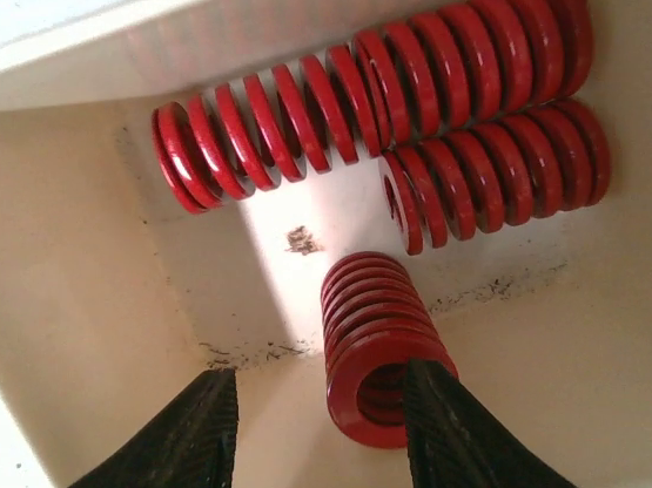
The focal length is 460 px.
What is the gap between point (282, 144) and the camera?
10.2 centimetres

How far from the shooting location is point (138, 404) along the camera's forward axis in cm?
11.2

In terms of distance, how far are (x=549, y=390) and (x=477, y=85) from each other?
0.077 metres

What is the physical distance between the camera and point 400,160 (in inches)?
4.46

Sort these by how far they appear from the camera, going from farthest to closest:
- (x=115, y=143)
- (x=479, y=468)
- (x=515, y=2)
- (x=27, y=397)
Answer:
1. (x=115, y=143)
2. (x=515, y=2)
3. (x=27, y=397)
4. (x=479, y=468)

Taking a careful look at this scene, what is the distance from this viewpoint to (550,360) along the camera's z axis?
4.92 inches

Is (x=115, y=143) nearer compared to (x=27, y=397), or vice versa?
(x=27, y=397)

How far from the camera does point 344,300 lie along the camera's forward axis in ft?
0.389

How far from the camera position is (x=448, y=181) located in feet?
0.360

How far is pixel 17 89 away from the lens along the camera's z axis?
74 millimetres

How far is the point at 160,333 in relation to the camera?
129mm

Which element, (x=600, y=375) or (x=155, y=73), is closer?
(x=155, y=73)

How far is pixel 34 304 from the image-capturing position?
86 mm

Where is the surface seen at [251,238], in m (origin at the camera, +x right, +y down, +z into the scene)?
(-0.023, -0.002, 0.139)

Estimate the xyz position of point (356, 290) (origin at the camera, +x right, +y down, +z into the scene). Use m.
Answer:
(0.008, 0.012, 0.121)

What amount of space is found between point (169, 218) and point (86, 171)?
1.21 inches

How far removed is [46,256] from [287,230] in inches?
2.62

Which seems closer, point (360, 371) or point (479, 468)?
point (479, 468)

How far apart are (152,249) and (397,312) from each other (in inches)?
2.90

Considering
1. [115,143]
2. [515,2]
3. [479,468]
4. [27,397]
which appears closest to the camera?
[479,468]

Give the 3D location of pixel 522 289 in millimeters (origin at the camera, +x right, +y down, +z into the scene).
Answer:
(64, 15, 152)

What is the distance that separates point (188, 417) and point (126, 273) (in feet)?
0.206
